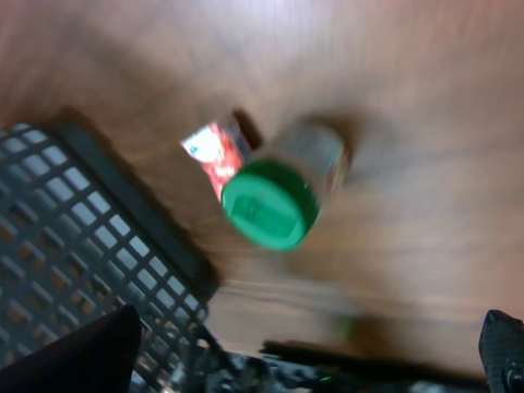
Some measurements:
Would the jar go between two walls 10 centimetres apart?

Yes

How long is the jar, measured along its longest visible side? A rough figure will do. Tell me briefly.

Roughly 10 centimetres.

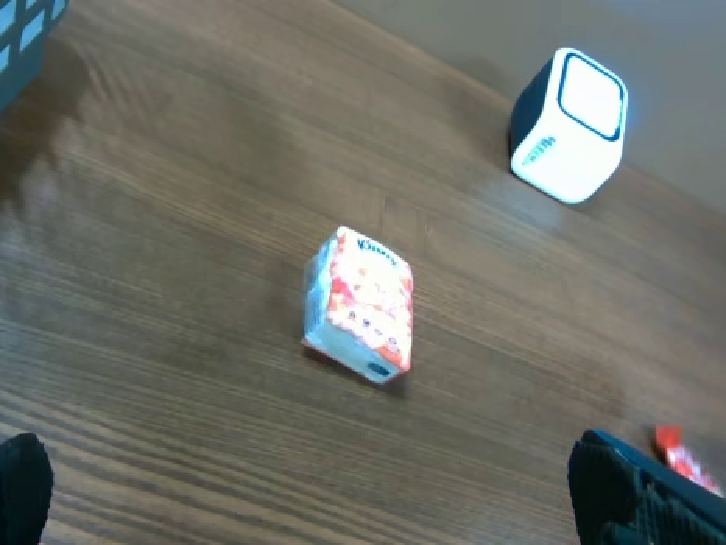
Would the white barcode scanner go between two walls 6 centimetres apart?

No

